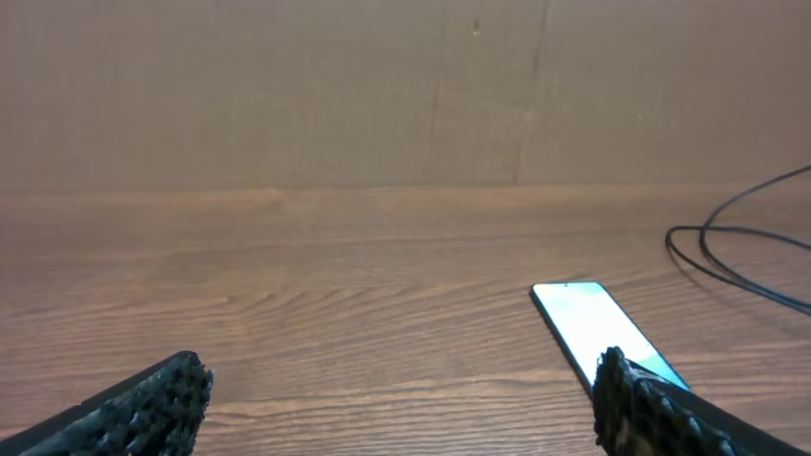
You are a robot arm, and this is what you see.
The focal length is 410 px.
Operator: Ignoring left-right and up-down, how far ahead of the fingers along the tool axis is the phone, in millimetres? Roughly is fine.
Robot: 216
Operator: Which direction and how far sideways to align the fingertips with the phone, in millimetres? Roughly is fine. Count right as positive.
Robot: 164
